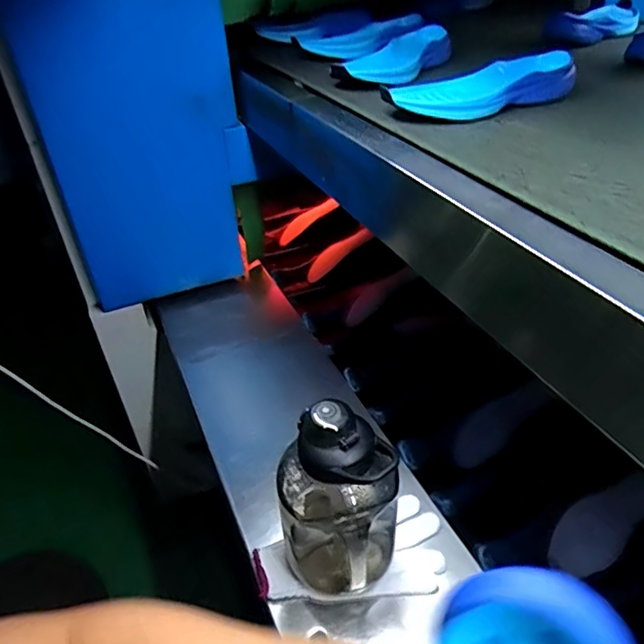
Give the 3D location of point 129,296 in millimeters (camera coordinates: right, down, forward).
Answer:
(-365, -49, 1049)

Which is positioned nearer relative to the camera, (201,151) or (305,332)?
(201,151)

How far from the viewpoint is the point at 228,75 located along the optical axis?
1047mm

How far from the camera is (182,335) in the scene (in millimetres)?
1054

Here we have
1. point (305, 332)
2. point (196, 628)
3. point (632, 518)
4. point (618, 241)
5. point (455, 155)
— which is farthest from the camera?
point (305, 332)

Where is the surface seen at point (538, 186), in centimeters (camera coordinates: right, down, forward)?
(19.2, -12.0, 48.9)

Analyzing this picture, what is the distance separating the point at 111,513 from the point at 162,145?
1087 mm

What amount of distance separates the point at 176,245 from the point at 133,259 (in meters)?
0.077

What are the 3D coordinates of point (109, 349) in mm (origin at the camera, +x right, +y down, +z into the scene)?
(-438, 57, 1142)

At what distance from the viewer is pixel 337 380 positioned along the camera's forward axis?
3.220ft

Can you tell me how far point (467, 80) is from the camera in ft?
2.280

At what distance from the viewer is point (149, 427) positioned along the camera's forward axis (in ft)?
4.133

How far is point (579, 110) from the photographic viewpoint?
667 millimetres

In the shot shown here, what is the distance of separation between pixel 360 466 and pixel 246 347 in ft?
1.698

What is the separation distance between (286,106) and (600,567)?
28.17 inches

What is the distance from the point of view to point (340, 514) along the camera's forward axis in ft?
1.805

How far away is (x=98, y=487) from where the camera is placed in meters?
1.440

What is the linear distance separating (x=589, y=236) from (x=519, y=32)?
1169mm

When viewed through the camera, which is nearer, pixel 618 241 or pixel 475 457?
pixel 618 241

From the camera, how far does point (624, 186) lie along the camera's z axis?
1.579 feet

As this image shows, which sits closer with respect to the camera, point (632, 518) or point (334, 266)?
point (632, 518)

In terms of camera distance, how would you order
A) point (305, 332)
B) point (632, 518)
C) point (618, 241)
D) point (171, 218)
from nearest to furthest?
1. point (618, 241)
2. point (632, 518)
3. point (171, 218)
4. point (305, 332)

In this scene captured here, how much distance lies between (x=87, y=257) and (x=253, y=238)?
0.398 m
